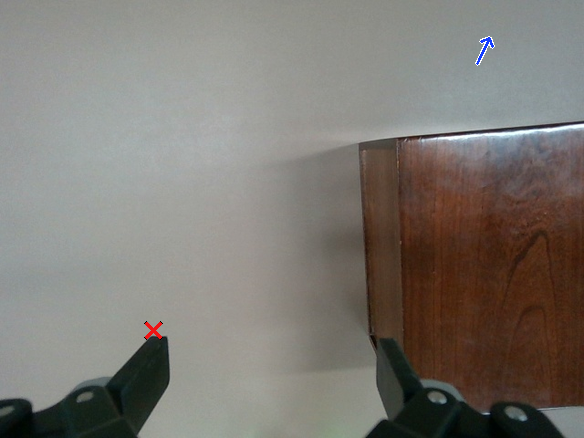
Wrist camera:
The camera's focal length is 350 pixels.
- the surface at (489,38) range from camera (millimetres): 548
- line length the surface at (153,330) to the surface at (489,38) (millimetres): 745
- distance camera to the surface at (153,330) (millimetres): 637
